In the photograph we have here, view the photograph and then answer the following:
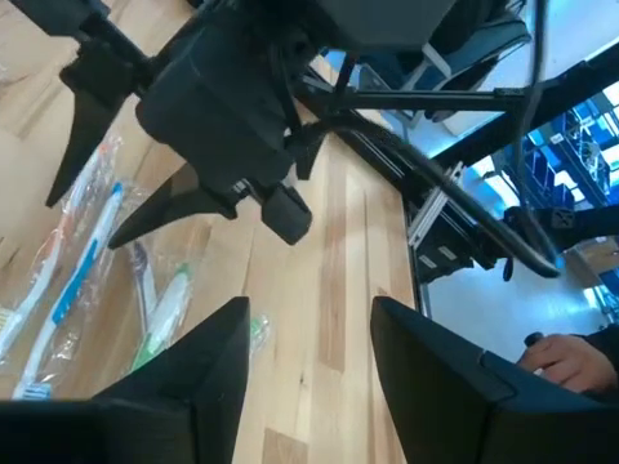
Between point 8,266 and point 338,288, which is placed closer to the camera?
point 8,266

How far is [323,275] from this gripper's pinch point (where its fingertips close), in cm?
34.6

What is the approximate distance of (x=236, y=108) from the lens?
6.18 inches

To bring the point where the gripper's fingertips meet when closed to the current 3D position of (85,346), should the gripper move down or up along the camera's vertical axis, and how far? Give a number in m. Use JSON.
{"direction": "down", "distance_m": 0.049}

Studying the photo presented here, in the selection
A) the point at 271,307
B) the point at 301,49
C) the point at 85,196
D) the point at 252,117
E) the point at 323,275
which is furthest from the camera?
the point at 323,275

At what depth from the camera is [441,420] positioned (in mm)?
72

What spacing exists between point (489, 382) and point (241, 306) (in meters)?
0.05

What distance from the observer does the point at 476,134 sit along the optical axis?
25.21 inches

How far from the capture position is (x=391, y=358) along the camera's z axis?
9.2 cm

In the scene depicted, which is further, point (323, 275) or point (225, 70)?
point (323, 275)

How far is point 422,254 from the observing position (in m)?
0.82

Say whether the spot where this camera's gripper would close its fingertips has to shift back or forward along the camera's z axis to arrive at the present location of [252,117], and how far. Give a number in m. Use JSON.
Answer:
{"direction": "forward", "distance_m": 0.053}

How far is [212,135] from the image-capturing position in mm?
159

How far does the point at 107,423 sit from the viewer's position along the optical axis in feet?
0.11

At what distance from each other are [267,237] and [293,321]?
0.09 meters

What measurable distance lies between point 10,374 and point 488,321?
320.7 centimetres

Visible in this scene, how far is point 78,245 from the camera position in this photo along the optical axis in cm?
26.6

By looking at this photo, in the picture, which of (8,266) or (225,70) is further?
(8,266)

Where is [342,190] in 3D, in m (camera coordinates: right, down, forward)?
(0.043, -0.057, 0.575)

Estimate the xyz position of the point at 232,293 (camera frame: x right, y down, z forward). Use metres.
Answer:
(-0.065, 0.052, 0.349)

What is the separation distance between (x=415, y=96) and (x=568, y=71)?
0.643ft

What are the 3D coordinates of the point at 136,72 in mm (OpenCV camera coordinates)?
(-83, -76, 193)

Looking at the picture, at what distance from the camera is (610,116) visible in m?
4.53

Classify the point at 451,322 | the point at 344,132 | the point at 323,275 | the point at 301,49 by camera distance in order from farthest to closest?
the point at 451,322, the point at 344,132, the point at 323,275, the point at 301,49

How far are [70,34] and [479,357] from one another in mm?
198

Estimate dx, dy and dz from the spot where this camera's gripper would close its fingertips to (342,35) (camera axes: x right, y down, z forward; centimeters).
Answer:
(0.8, -8.5, 2.9)

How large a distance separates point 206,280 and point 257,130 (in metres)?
0.20
